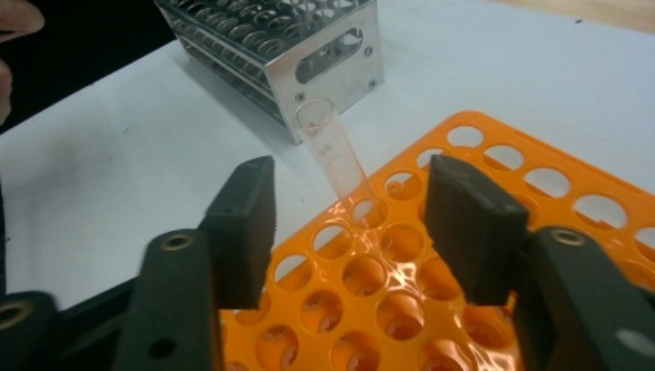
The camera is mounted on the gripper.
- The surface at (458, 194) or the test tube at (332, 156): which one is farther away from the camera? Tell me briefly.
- Looks like the test tube at (332, 156).
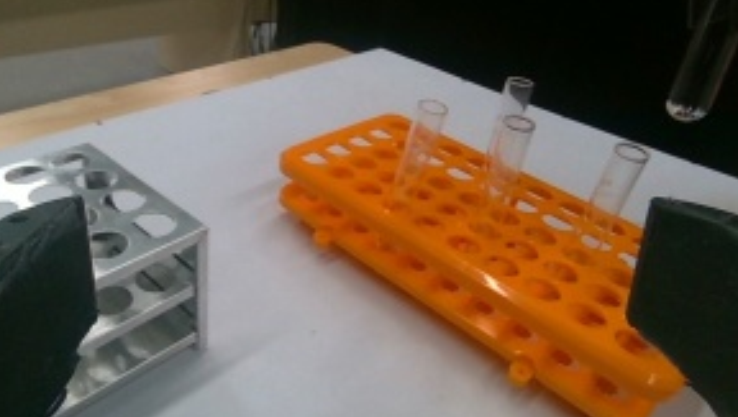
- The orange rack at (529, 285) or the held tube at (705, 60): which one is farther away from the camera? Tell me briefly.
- Looks like the orange rack.
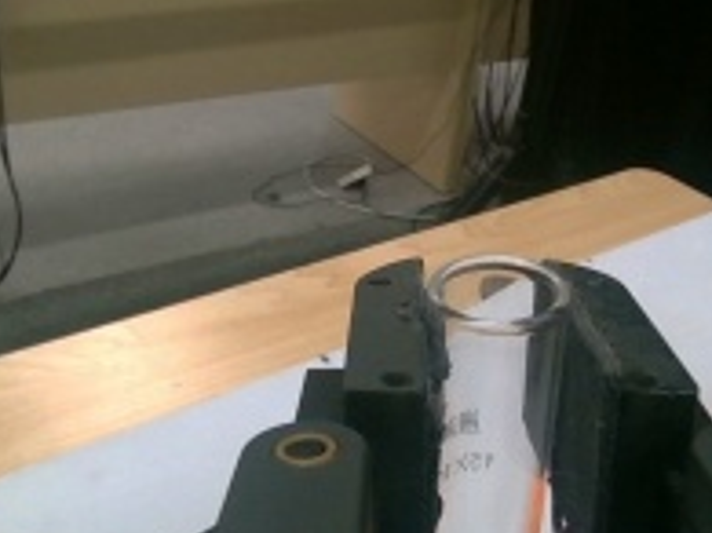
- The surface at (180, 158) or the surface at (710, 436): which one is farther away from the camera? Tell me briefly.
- Looks like the surface at (180, 158).
